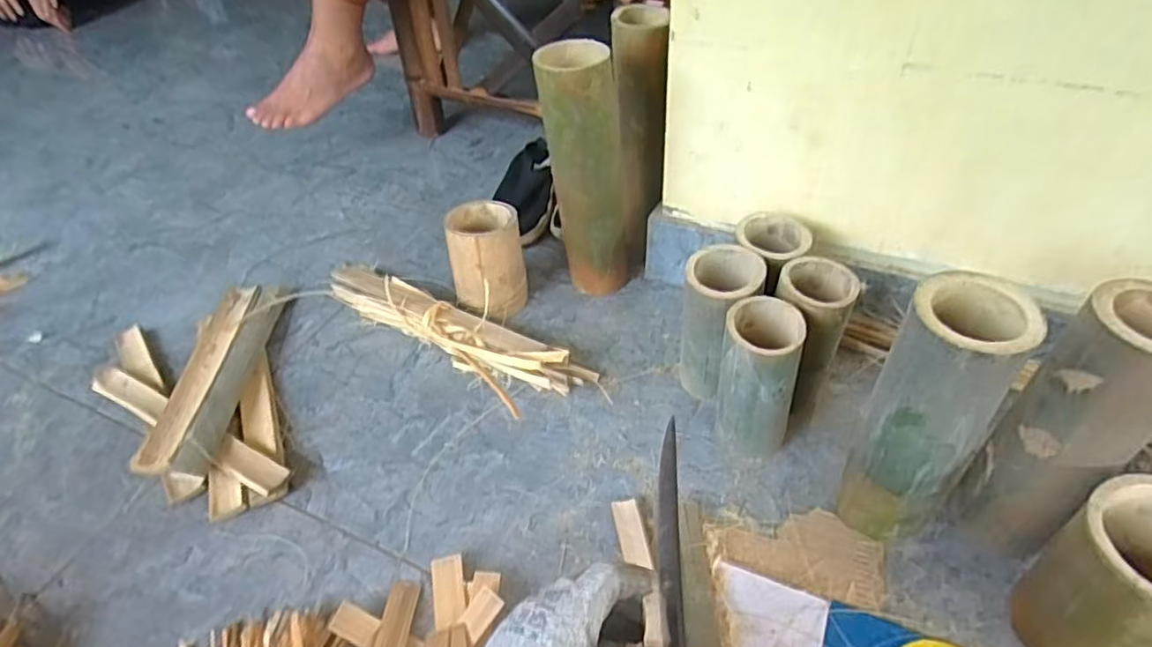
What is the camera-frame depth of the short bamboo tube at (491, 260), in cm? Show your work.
Edges: (477, 199), (497, 319)
Physical size across the line of sight ≈ 16.0 cm
Apparent size = √((497 - 477)² + (319 - 199)²) = 122 px
Focal length ≈ 650 px
Distance = focal length · physical size / apparent size = 650 · 16.0 / 122 = 85.2 cm
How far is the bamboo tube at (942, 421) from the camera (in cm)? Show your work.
Edges: (1000, 278), (871, 537)
Physical size across the line of sight ≈ 24.4 cm
Apparent size = √((1000 - 871)² + (537 - 278)²) = 289 px
Distance = focal length · physical size / apparent size = 650 · 24.4 / 289 = 54.9 cm
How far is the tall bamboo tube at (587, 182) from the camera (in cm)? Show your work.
Edges: (566, 40), (607, 294)
Physical size across the line of sight ≈ 32.0 cm
Apparent size = √((607 - 566)² + (294 - 40)²) = 257 px
Distance = focal length · physical size / apparent size = 650 · 32.0 / 257 = 80.9 cm
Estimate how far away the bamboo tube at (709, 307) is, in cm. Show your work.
Edges: (746, 247), (681, 385)
Physical size across the line of sight ≈ 16.9 cm
Apparent size = √((746 - 681)² + (385 - 247)²) = 153 px
Distance = focal length · physical size / apparent size = 650 · 16.9 / 153 = 71.8 cm
